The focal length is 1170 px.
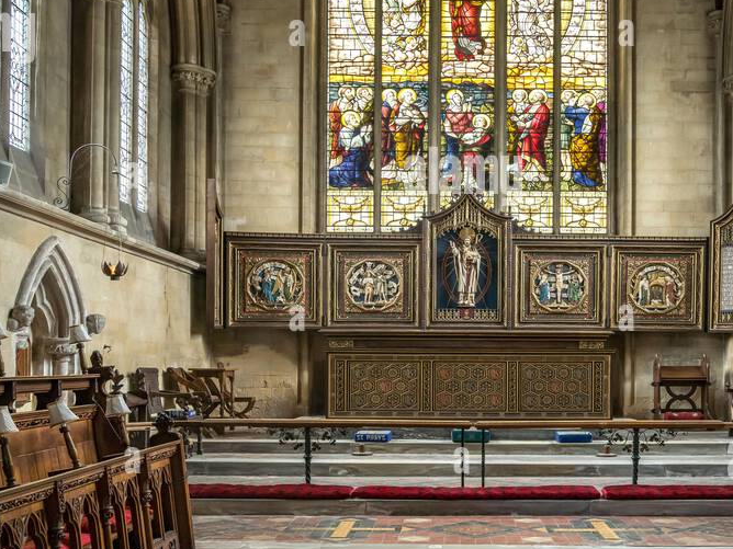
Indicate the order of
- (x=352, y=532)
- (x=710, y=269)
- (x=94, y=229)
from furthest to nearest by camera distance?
(x=710, y=269) → (x=94, y=229) → (x=352, y=532)

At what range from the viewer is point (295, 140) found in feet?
70.7

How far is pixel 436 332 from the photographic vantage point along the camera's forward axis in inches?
768

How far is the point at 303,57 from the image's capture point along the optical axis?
2163cm

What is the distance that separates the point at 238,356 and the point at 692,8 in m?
10.5

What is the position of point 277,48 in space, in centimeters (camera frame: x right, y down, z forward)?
(-164, -416, 2165)

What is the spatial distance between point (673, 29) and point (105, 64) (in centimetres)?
1060

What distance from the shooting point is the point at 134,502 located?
799cm

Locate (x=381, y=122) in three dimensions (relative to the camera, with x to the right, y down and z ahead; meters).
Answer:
(0.28, -2.85, 21.85)

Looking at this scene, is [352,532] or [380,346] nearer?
[352,532]

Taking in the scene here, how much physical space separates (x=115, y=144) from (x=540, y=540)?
31.5 ft

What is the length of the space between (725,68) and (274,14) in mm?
8297

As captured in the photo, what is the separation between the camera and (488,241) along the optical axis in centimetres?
1941

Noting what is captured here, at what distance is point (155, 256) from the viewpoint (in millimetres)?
17965

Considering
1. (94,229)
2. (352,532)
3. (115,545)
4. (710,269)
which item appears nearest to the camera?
(115,545)

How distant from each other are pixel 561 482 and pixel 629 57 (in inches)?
434

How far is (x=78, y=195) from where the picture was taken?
15.9 metres

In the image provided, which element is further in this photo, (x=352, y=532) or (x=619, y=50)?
(x=619, y=50)

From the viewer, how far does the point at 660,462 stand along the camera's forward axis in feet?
42.8

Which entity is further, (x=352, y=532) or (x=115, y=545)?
(x=352, y=532)

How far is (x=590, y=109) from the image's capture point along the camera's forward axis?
21.7 metres

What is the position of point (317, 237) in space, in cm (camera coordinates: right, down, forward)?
(-79, -62, 1947)

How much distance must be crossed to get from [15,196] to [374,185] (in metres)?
10.2
